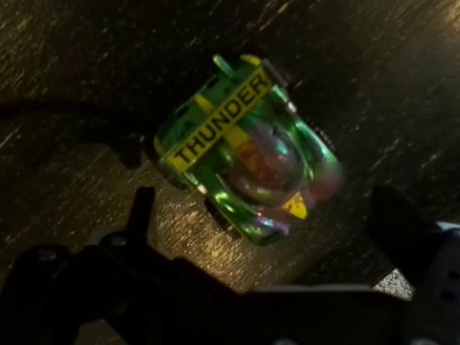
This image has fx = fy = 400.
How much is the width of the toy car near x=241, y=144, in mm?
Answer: 69
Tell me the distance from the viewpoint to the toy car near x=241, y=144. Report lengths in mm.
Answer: 141
